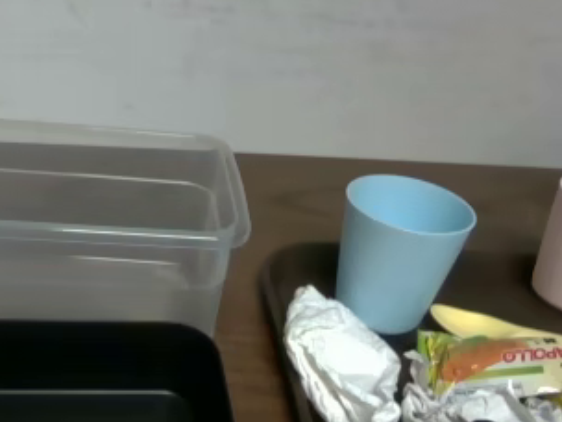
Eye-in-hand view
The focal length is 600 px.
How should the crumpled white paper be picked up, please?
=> Gently, with a light pinch.
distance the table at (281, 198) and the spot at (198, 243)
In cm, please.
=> 27.0
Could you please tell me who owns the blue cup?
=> Sorry, the photo can't show that.
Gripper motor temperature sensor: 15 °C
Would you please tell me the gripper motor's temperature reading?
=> It reads 15 °C.
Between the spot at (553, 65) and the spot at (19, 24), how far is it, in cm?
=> 53.6
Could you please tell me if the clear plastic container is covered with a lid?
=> No, the clear container is open at the top.
